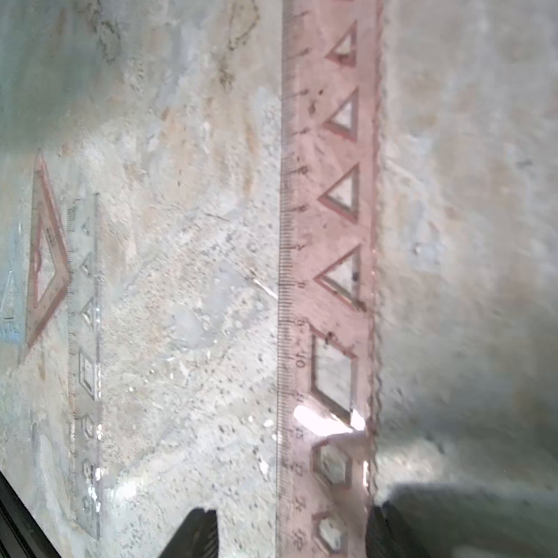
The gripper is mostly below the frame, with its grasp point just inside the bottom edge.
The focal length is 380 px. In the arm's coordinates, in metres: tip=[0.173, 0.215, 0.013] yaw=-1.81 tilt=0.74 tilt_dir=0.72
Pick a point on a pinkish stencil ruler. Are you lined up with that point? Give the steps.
Pinkish stencil ruler: pixel (327, 268)
Where the gripper would land if lowered straight down: (318, 502)
Offset right in the image ≈ 0.002 m
Offset up in the image ≈ 0.061 m
Image right, in the arm's axes = (cos(yaw), sin(yaw)) = (cos(-1.81), sin(-1.81)) = (-0.237, -0.972)
Image up, in the arm's axes = (-sin(yaw), cos(yaw)) = (0.972, -0.237)
Move = offset right * image right + offset up * image up = 0.002 * (-0.237, -0.972) + 0.061 * (0.972, -0.237) = (0.059, -0.016) m
New position = tip + move = (0.173, 0.215) + (0.059, -0.016) = (0.232, 0.199) m
Distance to move = sqrt(0.059^2 + (-0.016)^2) = 0.061 m
Lined up (within 0.02 m)? 0.061 >= 0.02, so no
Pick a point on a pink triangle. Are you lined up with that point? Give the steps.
Pink triangle: pixel (46, 256)
Where the gripper would land if lowered straight down: (318, 502)
Offset right in the image ≈ -0.184 m
Offset up in the image ≈ 0.070 m
Image right, in the arm's axes = (cos(yaw), sin(yaw)) = (cos(-1.81), sin(-1.81)) = (-0.237, -0.972)
Image up, in the arm's axes = (-sin(yaw), cos(yaw)) = (0.972, -0.237)
Move = offset right * image right + offset up * image up = -0.184 * (-0.237, -0.972) + 0.070 * (0.972, -0.237) = (0.112, 0.162) m
New position = tip + move = (0.173, 0.215) + (0.112, 0.162) = (0.285, 0.377) m
Distance to move = sqrt(0.112^2 + 0.162^2) = 0.197 m
Lined up (within 0.02 m)? 0.197 >= 0.02, so no
